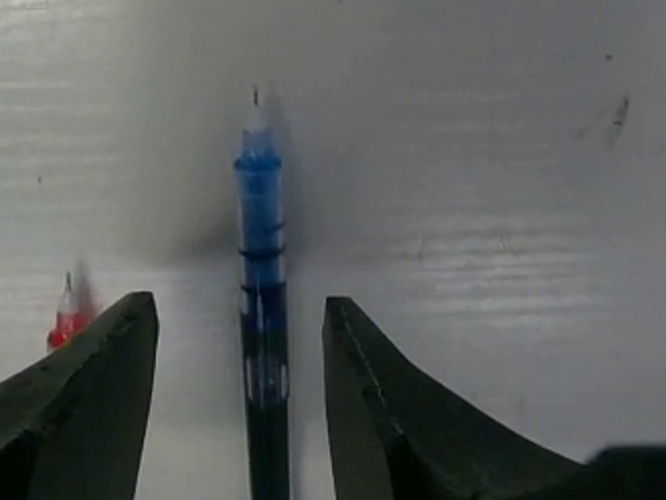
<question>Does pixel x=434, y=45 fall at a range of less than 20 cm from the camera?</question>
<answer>yes</answer>
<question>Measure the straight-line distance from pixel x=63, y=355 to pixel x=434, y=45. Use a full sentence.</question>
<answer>As the crow flies, pixel x=63, y=355 to pixel x=434, y=45 is 8.3 cm.</answer>
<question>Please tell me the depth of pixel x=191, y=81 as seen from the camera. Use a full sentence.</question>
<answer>From the viewpoint of this photo, pixel x=191, y=81 is 14.3 cm away.</answer>
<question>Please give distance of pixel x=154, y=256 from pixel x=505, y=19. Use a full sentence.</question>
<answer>Pixel x=154, y=256 and pixel x=505, y=19 are 8.0 cm apart.</answer>
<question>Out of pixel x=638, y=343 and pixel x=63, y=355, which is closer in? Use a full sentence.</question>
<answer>Checking pixel x=638, y=343 against pixel x=63, y=355, the one with less depth is pixel x=63, y=355.</answer>
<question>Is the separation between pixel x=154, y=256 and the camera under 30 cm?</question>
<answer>yes</answer>
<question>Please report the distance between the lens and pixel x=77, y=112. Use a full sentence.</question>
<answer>The camera is separated from pixel x=77, y=112 by 14.3 cm.</answer>
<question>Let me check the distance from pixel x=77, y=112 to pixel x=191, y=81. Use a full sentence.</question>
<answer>Pixel x=191, y=81 lies at a distance from pixel x=77, y=112 of about 2.2 cm.</answer>
